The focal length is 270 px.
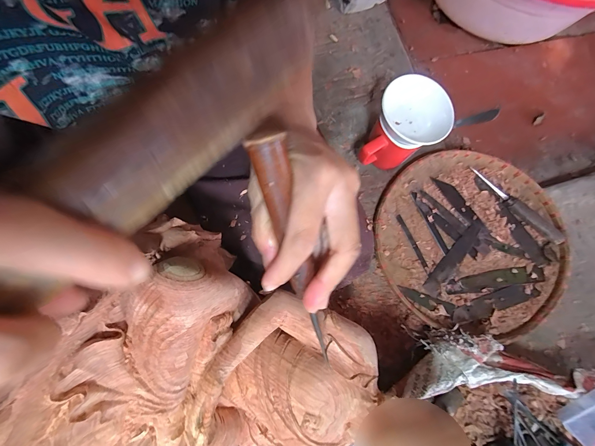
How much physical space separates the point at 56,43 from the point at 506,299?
56.7cm

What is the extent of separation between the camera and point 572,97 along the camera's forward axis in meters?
0.572

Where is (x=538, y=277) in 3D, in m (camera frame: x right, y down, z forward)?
(0.369, 0.083, 0.420)

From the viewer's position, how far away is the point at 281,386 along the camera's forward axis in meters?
0.221

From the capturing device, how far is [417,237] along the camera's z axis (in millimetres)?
434

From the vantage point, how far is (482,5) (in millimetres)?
528

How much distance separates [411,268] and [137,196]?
1.342 feet

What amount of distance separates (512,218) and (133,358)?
53.2 centimetres

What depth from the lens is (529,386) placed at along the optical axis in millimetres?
327

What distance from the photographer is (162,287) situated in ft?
0.529

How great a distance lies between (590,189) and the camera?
0.457 meters

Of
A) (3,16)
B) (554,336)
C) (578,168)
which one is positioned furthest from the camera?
(578,168)

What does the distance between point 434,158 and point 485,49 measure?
1.222ft

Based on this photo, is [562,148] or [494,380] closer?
[494,380]

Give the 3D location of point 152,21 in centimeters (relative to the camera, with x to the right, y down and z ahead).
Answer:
(-9.9, -13.7, 18.7)

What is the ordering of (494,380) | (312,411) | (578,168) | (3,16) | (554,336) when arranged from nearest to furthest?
(3,16) < (312,411) < (494,380) < (554,336) < (578,168)

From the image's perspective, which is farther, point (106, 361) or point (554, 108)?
point (554, 108)

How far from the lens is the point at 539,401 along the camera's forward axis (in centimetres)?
32.7

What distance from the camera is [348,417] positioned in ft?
0.732

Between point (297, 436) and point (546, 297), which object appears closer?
point (297, 436)

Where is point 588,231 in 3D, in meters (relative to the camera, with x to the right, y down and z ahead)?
(0.479, 0.015, 0.451)

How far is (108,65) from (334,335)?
268 mm

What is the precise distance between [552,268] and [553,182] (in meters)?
0.197
